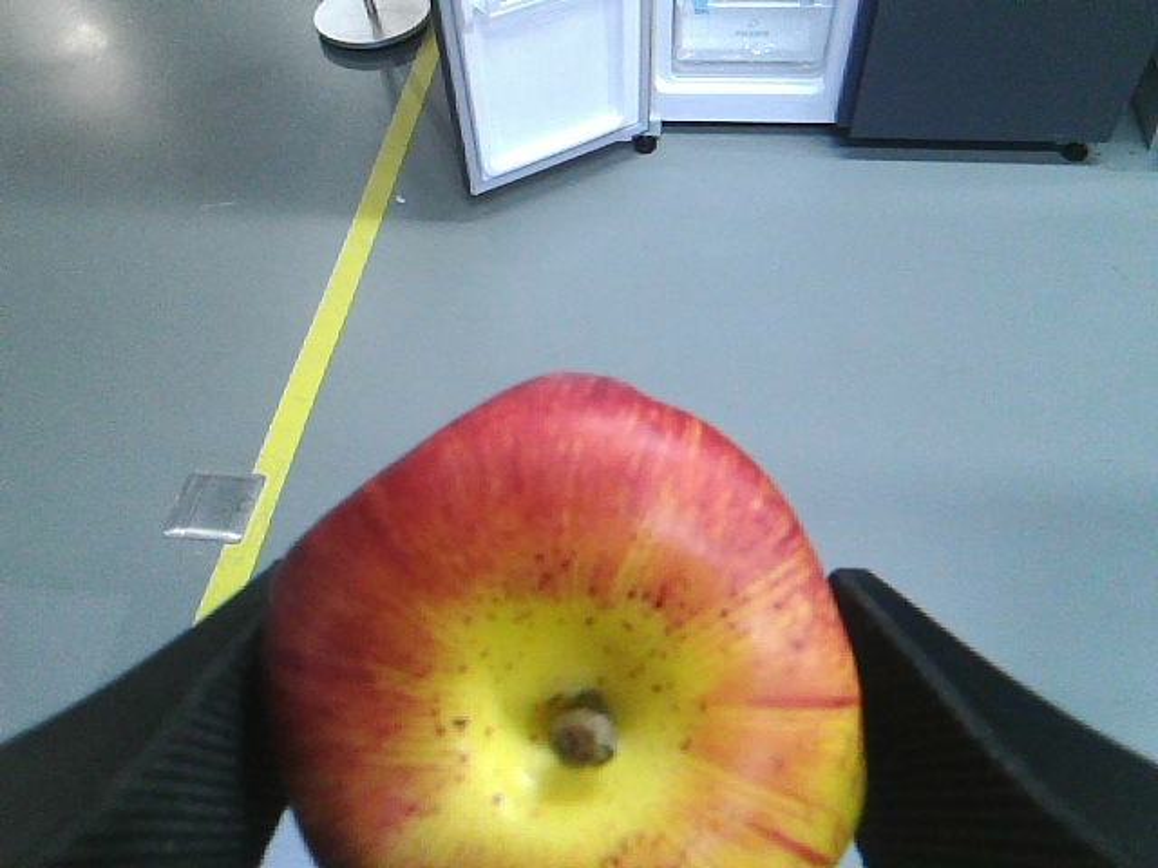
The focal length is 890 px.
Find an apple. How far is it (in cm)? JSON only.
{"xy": [556, 650], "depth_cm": 9.9}
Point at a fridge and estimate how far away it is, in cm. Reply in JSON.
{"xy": [552, 80], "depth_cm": 156.8}
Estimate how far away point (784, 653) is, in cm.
9.8
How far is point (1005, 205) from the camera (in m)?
1.635
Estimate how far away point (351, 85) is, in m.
2.004
